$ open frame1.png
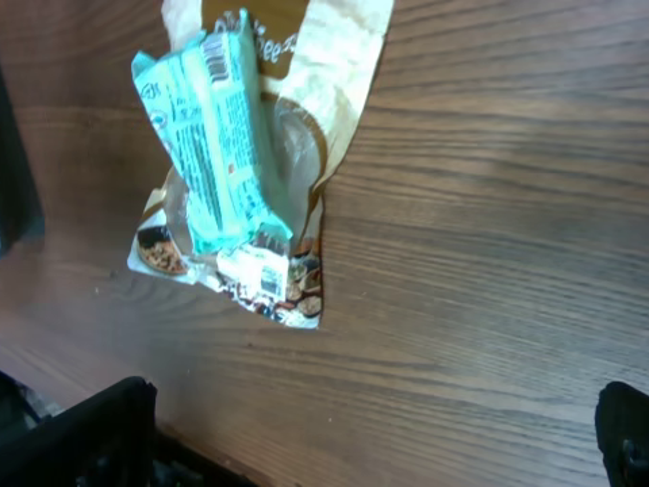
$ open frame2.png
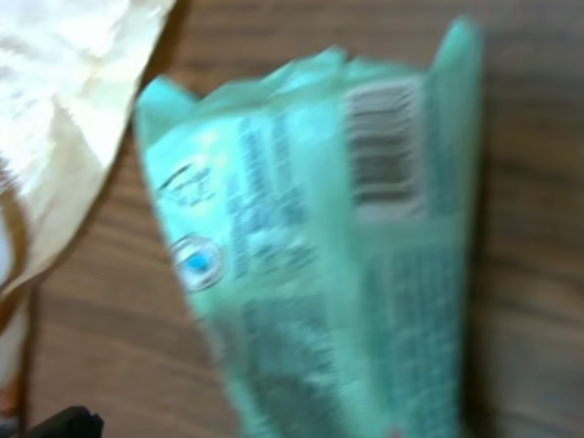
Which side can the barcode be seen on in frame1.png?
Left.

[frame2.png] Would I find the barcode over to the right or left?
Right.

